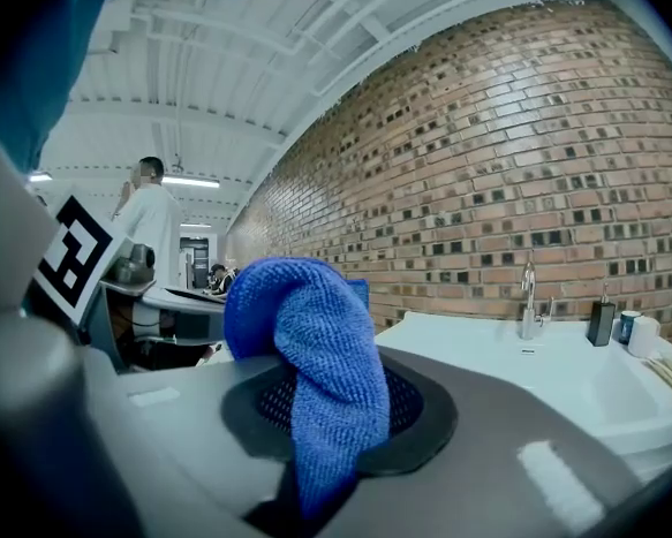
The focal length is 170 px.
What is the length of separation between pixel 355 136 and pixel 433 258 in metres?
0.960

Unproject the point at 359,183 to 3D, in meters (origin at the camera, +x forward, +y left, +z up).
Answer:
(0.997, -0.140, 0.527)

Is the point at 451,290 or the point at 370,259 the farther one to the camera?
the point at 370,259

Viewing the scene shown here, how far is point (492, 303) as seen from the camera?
511 millimetres

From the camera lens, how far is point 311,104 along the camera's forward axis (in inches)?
59.82

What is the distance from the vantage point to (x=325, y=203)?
125.8 centimetres

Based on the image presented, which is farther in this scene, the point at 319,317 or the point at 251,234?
the point at 251,234

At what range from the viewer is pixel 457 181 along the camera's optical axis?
580mm

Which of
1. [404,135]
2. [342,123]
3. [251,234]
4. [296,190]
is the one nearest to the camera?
[404,135]

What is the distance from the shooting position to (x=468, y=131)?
499 millimetres

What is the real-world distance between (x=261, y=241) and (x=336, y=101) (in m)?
2.038

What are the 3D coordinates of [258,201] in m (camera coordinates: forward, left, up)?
(2.672, 1.305, 1.130)

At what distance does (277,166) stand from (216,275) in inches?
79.25

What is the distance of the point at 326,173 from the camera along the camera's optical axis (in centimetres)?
124.1

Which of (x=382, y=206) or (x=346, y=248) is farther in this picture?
(x=346, y=248)

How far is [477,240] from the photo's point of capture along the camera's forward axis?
1.791ft

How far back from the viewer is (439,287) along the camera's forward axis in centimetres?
67.4

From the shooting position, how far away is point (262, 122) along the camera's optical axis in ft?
5.818

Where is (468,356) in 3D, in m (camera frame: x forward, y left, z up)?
(0.408, -0.387, -0.264)

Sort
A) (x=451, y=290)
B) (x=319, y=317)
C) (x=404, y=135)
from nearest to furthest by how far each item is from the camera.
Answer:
(x=319, y=317)
(x=451, y=290)
(x=404, y=135)

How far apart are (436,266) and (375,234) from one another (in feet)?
1.223

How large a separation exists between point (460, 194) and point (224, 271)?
324.9 cm

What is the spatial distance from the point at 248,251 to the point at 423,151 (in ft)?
10.774
